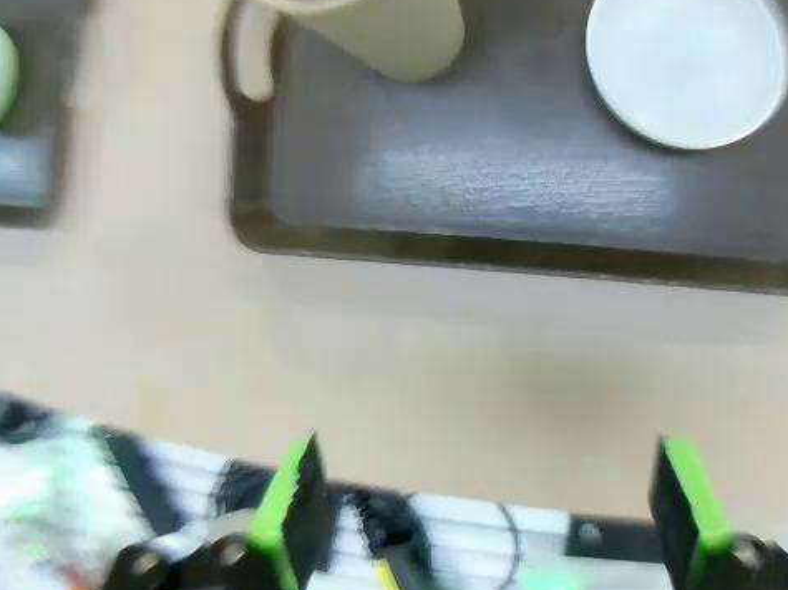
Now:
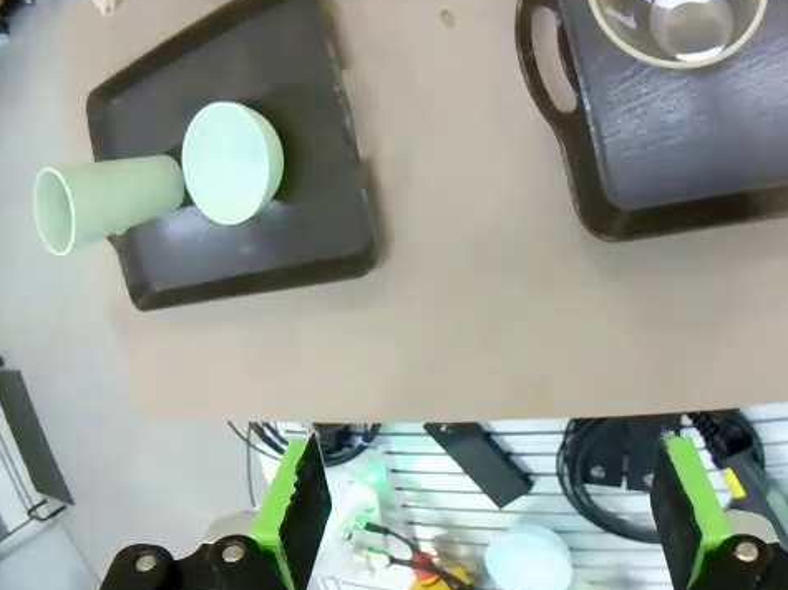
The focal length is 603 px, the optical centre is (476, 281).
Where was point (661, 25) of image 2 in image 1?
hidden
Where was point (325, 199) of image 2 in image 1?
[31, 141]
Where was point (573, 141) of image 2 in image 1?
[248, 130]
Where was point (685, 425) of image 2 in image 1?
[347, 501]
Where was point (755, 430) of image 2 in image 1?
[424, 526]
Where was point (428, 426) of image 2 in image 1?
[97, 429]
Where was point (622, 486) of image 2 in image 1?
hidden
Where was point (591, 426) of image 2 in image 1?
[245, 474]
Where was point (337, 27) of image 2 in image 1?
out of view
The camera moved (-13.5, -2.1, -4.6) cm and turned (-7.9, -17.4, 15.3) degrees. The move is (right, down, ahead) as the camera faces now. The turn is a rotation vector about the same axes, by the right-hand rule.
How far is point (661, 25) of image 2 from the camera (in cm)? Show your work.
Match in image 1: hidden, so can't triangulate
Estimated depth ≈ 39.6 cm
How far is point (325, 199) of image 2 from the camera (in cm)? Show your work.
Match in image 1: (31, 141)
Lens distortion: too large to triangulate
Estimated depth ≈ 54.6 cm
